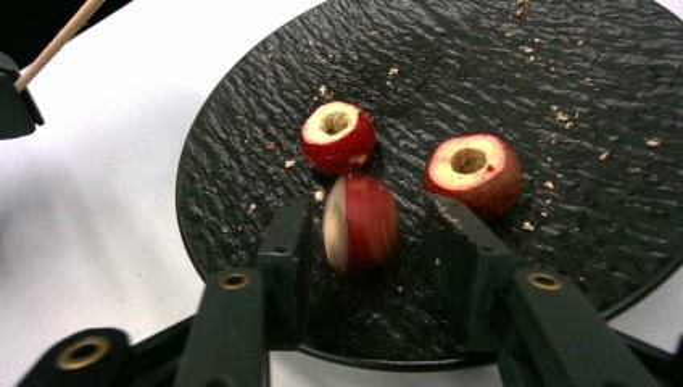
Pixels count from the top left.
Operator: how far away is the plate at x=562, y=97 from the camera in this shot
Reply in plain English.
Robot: The distance from the camera to the plate at x=562, y=97 is 13.6 cm.
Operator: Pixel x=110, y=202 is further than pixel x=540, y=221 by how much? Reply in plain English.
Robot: The range offset of pixel x=110, y=202 beyond pixel x=540, y=221 is 9.6 cm.
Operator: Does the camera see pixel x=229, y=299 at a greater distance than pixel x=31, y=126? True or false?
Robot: false
